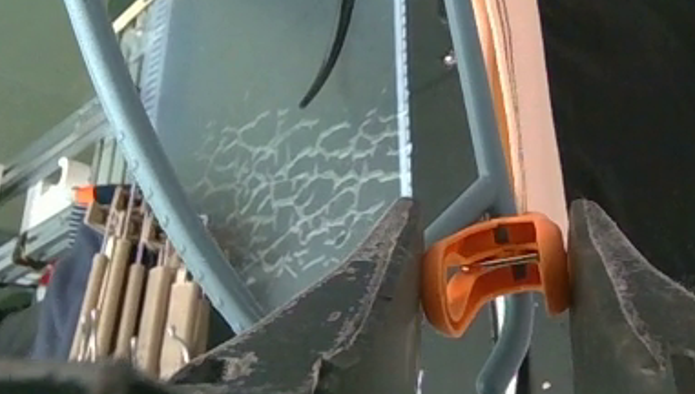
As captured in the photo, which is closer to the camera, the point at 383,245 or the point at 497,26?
the point at 383,245

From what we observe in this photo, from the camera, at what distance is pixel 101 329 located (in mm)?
653

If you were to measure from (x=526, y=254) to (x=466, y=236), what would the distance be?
0.035ft

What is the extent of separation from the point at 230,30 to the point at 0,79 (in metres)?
1.147

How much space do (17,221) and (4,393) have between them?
1.018 meters

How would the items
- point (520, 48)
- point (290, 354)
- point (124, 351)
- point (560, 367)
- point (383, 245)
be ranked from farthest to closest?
1. point (124, 351)
2. point (560, 367)
3. point (520, 48)
4. point (383, 245)
5. point (290, 354)

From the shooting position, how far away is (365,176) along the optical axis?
1.855ft

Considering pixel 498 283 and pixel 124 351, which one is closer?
pixel 498 283

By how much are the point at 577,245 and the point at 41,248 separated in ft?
2.862

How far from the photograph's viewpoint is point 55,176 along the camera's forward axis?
94.2cm

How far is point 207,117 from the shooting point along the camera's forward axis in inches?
30.11

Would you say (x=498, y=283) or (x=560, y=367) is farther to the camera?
(x=560, y=367)

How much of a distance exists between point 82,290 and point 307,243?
261 millimetres

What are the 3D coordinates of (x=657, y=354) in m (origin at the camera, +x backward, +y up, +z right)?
(-0.076, -0.016, 0.031)

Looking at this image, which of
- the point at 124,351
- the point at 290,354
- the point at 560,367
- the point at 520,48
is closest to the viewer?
the point at 290,354

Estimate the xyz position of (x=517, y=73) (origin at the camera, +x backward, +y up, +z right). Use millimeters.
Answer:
(-144, 23, 32)

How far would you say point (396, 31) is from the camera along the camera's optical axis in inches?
23.16

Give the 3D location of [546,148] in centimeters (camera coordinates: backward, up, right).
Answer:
(-14.2, 0.9, 3.7)

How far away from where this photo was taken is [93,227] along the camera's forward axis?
0.727 m

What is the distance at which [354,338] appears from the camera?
8.7cm

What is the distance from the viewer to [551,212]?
0.137 m

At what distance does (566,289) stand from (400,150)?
1.395ft

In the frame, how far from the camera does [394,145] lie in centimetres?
55.1
